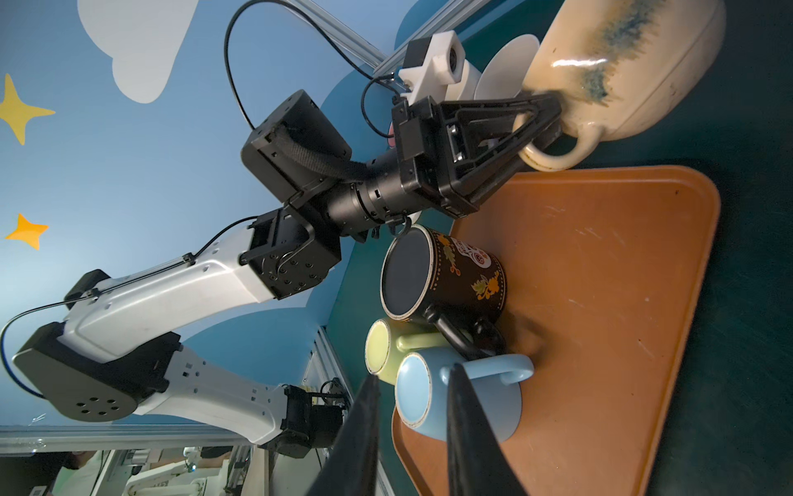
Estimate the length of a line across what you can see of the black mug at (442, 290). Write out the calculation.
Physical size ~ 14.6 cm
Edges: (383, 265), (499, 315)
Size in pixels = sqrt((499 - 383)**2 + (315 - 265)**2) = 126 px
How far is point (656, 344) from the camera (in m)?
0.206
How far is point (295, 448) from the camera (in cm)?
46.2
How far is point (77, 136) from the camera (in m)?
0.537
